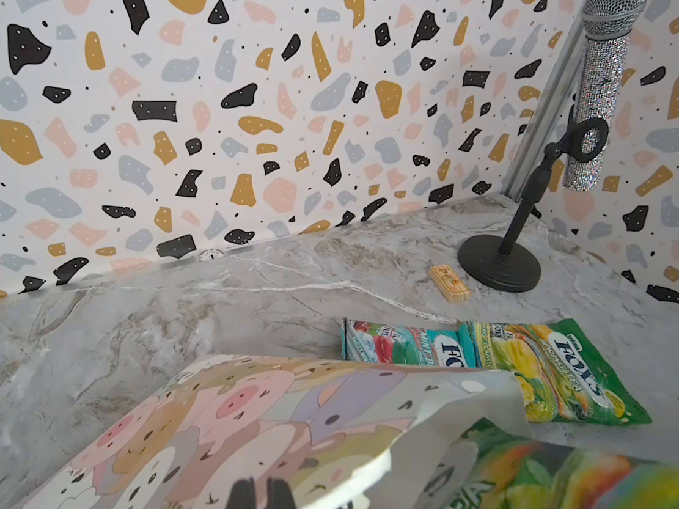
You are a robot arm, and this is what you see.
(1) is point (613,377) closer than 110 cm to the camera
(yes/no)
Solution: yes
